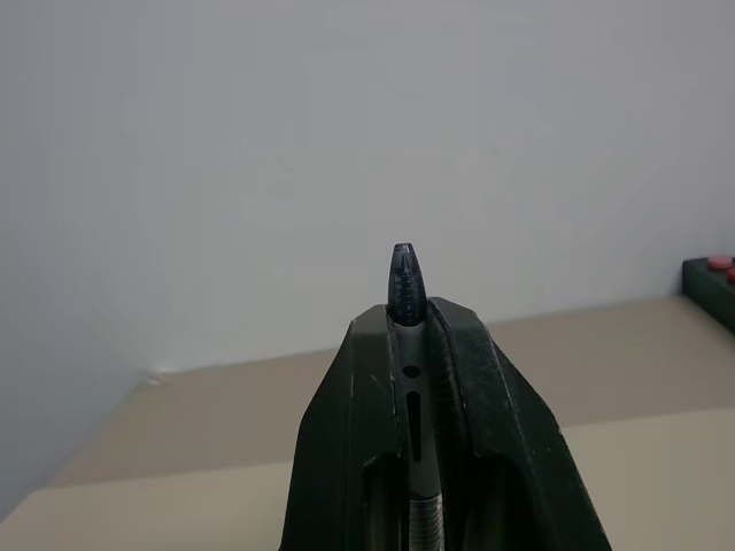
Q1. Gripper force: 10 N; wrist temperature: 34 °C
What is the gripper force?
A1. 10 N

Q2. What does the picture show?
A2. A dark gripper with a slim, dark-tipped object between its fingers, in front of a pale surface and a plain wall.

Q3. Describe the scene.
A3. A dark two-fingered gripper rises from the bottom of the view, with a slim pointed object with a dark tip between its fingers. Behind it is a pale surface with a beige-brown strip along the back, up against a plain light grey wall. Part of a dark green object with reddish-pink round parts shows at the right edge.

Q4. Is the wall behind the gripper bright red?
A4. No, the wall is a plain light grey.

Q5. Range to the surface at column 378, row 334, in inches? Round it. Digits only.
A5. 3

